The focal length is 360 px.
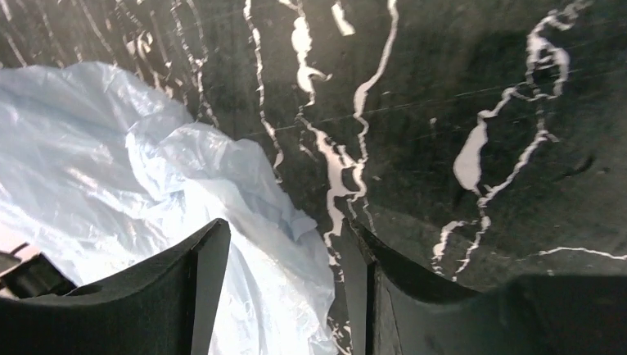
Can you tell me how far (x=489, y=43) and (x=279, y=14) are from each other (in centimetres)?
7.4

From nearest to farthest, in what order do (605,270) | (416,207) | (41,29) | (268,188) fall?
(605,270)
(416,207)
(268,188)
(41,29)

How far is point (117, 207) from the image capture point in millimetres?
172

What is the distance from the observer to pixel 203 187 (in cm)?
15.1

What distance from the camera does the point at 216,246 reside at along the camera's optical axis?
11.8 centimetres

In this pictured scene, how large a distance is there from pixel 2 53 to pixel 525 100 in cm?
47.2

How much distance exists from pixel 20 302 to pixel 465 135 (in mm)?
118

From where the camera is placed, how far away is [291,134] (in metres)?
0.167

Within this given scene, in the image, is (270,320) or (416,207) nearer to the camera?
(416,207)

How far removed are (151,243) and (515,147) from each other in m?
0.163

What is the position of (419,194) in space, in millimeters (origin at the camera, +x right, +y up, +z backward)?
(42, -7, -143)

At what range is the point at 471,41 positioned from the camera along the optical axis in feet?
0.333

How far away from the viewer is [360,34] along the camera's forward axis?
120 mm

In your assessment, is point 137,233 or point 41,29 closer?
point 137,233

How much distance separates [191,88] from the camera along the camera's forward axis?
7.60 inches

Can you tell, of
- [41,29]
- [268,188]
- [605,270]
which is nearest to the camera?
[605,270]

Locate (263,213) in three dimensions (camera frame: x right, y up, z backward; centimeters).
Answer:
(-2.3, -1.7, -16.3)

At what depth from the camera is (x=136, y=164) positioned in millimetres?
167

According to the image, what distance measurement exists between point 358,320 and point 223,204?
0.080m

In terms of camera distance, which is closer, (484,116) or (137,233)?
(484,116)

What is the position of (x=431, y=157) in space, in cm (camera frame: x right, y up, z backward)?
(4.3, 0.7, -13.0)

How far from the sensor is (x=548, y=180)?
0.111 m

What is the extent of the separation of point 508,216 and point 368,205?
57mm
